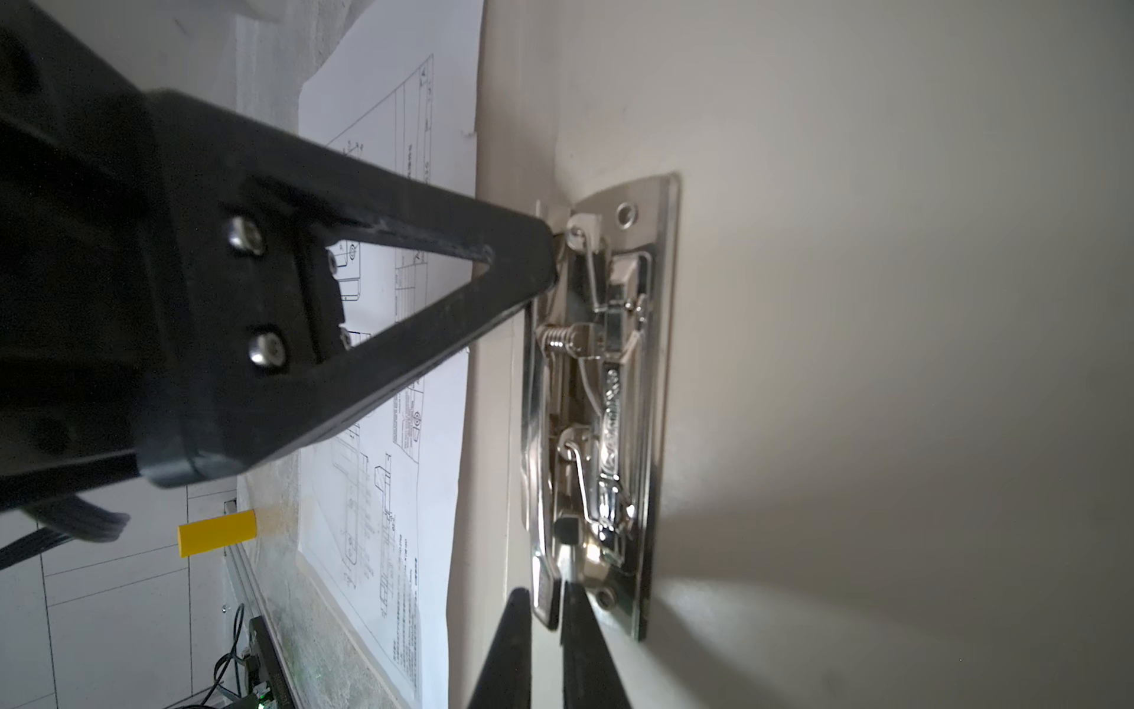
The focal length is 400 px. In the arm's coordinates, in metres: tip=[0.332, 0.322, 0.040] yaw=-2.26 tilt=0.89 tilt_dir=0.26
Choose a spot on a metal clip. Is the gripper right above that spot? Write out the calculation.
Metal clip: at (596, 355)
Going straight down, the gripper lands at: (597, 567)
Offset right in the image ≈ 0.002 m
Offset up in the image ≈ 0.054 m
Image right, in the arm's axes = (cos(yaw), sin(yaw)) = (cos(-2.26), sin(-2.26)) = (-0.636, -0.772)
Image up, in the arm's axes = (-sin(yaw), cos(yaw)) = (0.772, -0.636)
Move = offset right × image right + offset up × image up = 0.002 × (-0.636, -0.772) + 0.054 × (0.772, -0.636) = (0.040, -0.036) m
Target = tip + move = (0.332, 0.322) + (0.040, -0.036) = (0.372, 0.286) m
Length of the move = √(0.040² + (-0.036)²) = 0.054 m
Lined up (within 0.02 m)? 0.054 ≥ 0.02, so no
